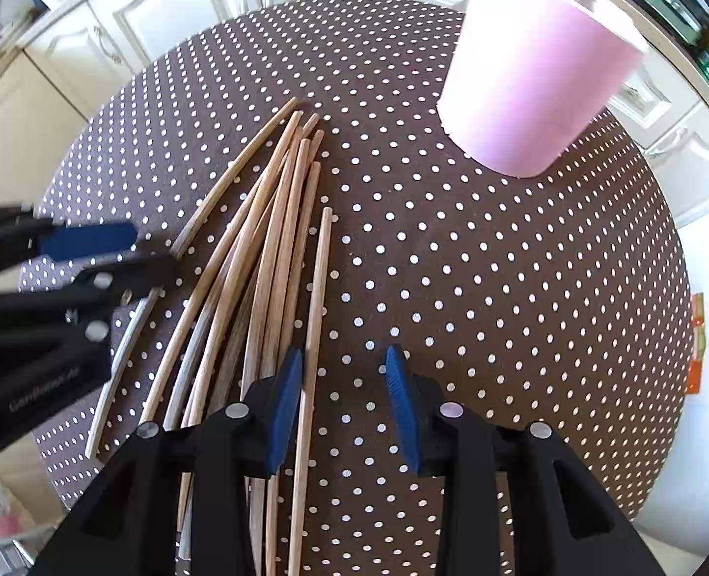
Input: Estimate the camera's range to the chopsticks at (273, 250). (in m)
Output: 0.117 meters
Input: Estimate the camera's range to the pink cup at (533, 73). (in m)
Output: 0.071 meters
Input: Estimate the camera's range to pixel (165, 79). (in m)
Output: 0.141 meters
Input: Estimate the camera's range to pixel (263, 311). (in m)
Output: 0.113 meters
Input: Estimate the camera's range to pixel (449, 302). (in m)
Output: 0.118 meters
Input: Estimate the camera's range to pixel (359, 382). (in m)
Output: 0.112 meters
